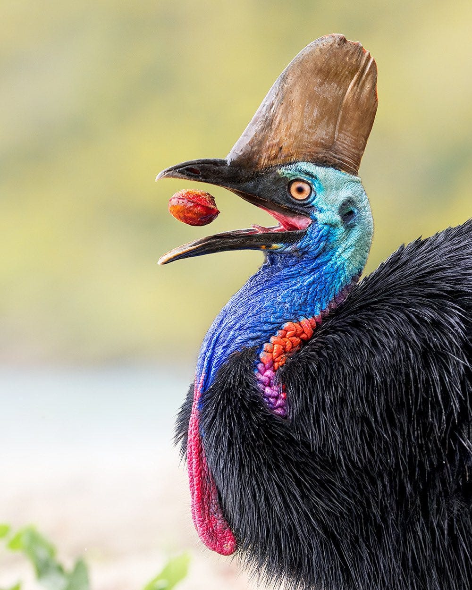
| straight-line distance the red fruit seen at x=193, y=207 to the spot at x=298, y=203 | 93 mm. |
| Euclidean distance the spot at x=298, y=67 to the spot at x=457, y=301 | 242 mm. |
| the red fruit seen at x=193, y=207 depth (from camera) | 1001 mm. |
